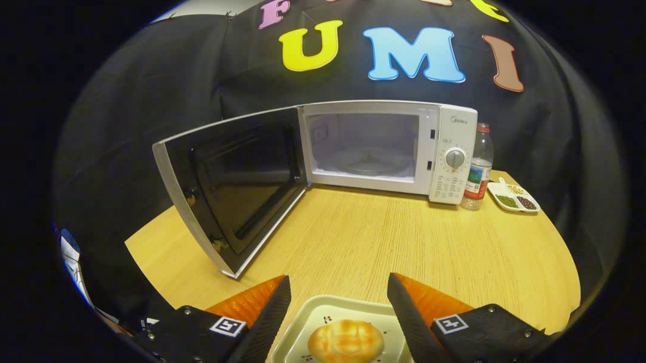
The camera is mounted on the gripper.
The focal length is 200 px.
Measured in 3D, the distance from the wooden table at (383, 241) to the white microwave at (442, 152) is 22.1 centimetres.
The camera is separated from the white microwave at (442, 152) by 32.1 centimetres.
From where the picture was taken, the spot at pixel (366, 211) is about 38.6 centimetres away.
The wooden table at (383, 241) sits 30.3 centimetres from the camera.
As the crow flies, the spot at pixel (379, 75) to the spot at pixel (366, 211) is 56.5 centimetres.
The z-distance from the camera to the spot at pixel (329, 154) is 49.3 centimetres.
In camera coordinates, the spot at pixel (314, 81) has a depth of 71.3 centimetres.
